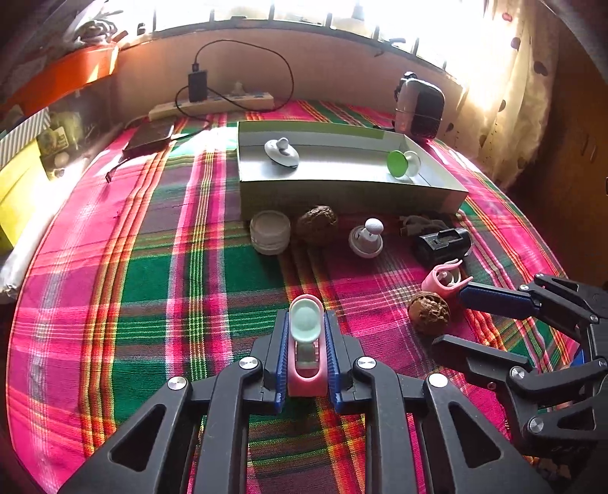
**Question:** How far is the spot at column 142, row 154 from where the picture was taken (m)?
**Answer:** Around 0.237m

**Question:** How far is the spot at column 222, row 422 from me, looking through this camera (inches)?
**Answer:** Around 2.0in

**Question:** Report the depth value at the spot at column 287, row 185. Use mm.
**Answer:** Around 158mm

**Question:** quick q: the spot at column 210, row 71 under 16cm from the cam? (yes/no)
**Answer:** No

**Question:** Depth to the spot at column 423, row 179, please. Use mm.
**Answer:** Around 272mm

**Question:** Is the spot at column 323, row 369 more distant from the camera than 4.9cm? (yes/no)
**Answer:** Yes

